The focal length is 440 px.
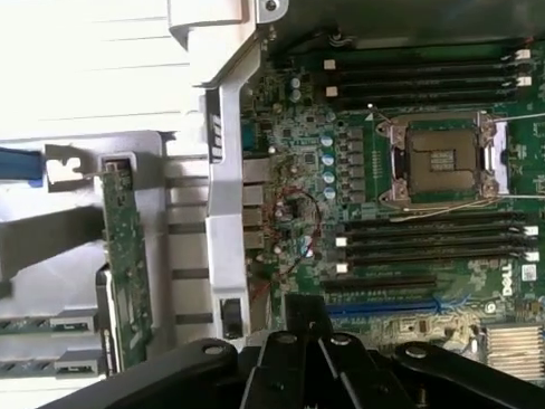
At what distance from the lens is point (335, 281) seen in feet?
1.17

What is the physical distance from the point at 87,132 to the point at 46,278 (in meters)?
0.13

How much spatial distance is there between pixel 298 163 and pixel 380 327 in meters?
0.15

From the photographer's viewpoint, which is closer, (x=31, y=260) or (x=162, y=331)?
(x=31, y=260)

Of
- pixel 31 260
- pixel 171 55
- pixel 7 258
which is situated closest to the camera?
pixel 7 258

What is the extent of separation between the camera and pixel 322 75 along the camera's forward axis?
343 mm

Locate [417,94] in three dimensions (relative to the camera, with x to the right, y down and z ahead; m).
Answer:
(0.114, -0.087, 0.345)

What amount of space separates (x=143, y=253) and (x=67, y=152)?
0.11 meters

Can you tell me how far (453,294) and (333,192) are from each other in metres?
0.13

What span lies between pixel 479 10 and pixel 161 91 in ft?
0.81

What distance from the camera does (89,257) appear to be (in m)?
0.38

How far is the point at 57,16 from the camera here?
368 mm

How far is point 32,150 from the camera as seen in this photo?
330 millimetres

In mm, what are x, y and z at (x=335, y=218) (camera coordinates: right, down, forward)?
(51, 11, 354)

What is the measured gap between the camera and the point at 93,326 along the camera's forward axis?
1.172 feet

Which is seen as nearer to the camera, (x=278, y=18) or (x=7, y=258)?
(x=278, y=18)

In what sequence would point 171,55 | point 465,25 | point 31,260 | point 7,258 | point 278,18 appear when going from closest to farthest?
1. point 278,18
2. point 7,258
3. point 31,260
4. point 465,25
5. point 171,55

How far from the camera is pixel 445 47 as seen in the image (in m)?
0.34

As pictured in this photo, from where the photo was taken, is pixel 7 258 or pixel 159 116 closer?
pixel 7 258

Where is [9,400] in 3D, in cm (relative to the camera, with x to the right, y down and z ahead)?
(-23.4, 17.5, 39.2)

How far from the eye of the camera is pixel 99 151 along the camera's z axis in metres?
0.37

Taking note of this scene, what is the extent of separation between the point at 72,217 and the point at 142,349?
11.6 centimetres

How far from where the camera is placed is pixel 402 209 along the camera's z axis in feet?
1.15
